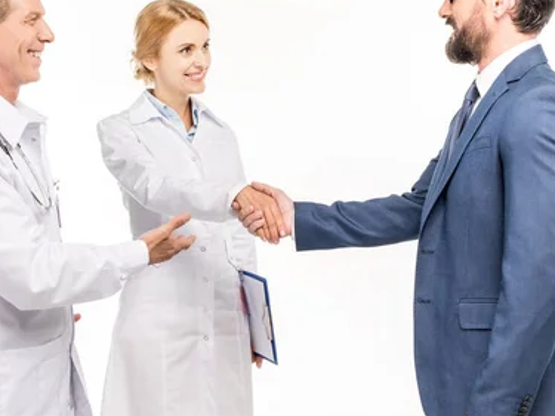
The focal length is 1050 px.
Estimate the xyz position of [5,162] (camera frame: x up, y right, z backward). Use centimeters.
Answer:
(11, -68, -260)

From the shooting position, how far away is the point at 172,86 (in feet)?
11.4

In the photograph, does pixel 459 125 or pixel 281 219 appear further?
pixel 281 219

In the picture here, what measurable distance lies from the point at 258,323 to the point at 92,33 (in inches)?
81.2

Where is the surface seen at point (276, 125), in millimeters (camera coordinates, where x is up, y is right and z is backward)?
(390, -7, -4959)

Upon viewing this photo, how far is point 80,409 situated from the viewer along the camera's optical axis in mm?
2884

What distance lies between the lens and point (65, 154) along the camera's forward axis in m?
4.86

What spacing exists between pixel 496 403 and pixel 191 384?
1263mm

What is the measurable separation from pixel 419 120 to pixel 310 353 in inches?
48.2

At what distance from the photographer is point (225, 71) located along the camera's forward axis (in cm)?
496

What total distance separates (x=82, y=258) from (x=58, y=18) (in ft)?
8.52

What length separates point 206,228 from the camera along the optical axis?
138 inches

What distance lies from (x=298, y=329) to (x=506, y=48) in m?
2.54

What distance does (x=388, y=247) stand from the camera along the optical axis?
505 cm

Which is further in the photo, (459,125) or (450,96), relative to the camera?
(450,96)

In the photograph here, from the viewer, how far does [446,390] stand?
2.70 metres

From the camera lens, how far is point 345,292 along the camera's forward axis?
16.6 ft

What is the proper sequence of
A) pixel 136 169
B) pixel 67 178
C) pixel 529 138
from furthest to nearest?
1. pixel 67 178
2. pixel 136 169
3. pixel 529 138

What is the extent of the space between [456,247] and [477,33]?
0.58 meters

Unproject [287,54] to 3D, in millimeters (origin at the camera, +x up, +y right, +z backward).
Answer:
(727, 49, -4977)

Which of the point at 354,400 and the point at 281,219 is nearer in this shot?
the point at 281,219

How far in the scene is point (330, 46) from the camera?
5.00m

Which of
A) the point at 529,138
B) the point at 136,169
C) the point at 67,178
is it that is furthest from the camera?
the point at 67,178
